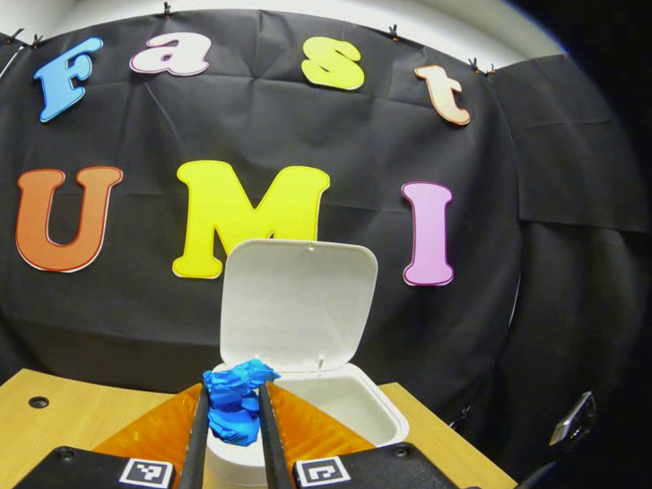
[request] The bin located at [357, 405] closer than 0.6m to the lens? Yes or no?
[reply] yes
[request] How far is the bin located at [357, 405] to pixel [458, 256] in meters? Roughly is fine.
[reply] approx 0.58m
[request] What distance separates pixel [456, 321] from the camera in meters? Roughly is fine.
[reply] It's 0.77m away.
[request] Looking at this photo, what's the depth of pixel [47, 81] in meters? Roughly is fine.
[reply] It's about 0.34m away.
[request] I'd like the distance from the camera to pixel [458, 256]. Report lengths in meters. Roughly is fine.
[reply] That's 0.75m.
